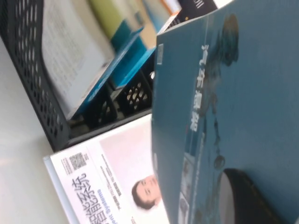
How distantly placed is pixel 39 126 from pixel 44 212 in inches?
5.70

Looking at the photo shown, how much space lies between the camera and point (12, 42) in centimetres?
48.7

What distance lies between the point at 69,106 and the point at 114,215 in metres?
0.191

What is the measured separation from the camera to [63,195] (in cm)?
43.2

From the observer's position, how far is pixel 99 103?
478 millimetres

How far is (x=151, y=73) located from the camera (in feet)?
1.756

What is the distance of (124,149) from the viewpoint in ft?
1.660

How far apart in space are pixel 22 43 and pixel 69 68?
149mm

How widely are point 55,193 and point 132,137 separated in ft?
0.527

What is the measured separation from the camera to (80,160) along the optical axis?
1.511ft

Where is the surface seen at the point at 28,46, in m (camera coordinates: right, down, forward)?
(-0.181, -0.105, 0.431)

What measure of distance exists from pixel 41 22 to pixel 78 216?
0.283m

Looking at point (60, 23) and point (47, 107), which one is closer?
point (60, 23)

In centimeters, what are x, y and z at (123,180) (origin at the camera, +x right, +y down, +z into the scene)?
(-4.1, 11.1, 48.5)

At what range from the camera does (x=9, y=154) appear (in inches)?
18.12

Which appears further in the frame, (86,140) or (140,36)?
(86,140)

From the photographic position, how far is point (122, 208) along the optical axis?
0.466 meters

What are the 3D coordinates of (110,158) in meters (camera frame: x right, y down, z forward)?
(-0.065, 0.074, 0.487)

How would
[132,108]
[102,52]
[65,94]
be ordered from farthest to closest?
[132,108] → [65,94] → [102,52]

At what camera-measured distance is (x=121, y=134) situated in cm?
51.2

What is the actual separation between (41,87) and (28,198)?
0.176 m

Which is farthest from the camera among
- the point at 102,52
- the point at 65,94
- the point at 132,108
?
the point at 132,108
